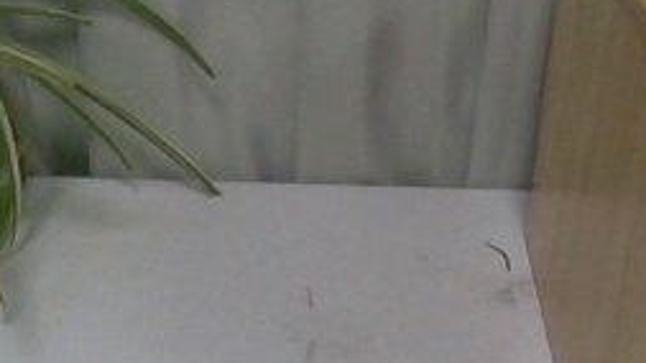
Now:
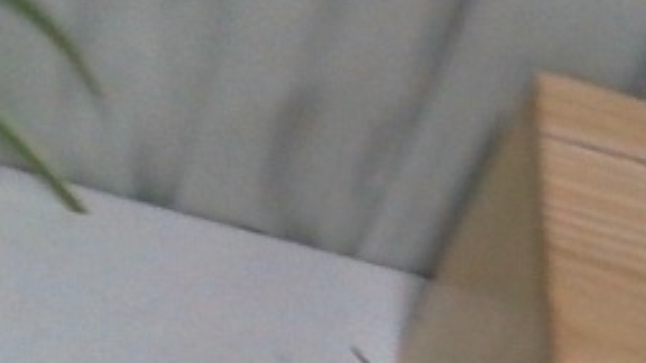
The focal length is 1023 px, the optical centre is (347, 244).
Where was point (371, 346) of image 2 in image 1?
[499, 239]
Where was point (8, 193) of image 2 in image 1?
[152, 193]
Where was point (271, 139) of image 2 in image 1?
[366, 77]
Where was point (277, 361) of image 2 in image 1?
[418, 262]
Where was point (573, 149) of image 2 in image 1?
out of view
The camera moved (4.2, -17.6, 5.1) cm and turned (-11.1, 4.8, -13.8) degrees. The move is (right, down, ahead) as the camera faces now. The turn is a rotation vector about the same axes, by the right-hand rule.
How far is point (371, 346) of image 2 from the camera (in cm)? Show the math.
Match in image 1: (499, 239)
Lens distortion: small
With the camera's turn undone = (499, 239) rotated by (11.1, -4.8, 13.8) degrees = (435, 68)
Disparity in y = 68 − 346 = -278 px
Pixels from centre = 68 − 244 = -176 px
Depth = (focal length × move down − pixels from centre × move ahead) / disparity = (1023 × (-17.6) − (-176) × 5.1) / (-278) = (-18004.8 − (-897.6)) / (-278) = -17107.2 / (-278) = 61.5 cm
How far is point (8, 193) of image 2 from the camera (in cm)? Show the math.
Match in image 1: (152, 193)
Lens distortion: small
With the camera's turn undone = (152, 193) rotated by (11.1, -4.8, 13.8) degrees = (97, -70)
Disparity in y = -70 − 193 = -263 px
Pixels from centre = -70 − 244 = -314 px
Depth = (focal length × move down − pixels from centre × move ahead) / disparity = (1023 × (-17.6) − (-314) × 5.1) / (-263) = (-18004.8 − (-1601.4)) / (-263) = -16403.4 / (-263) = 62.4 cm
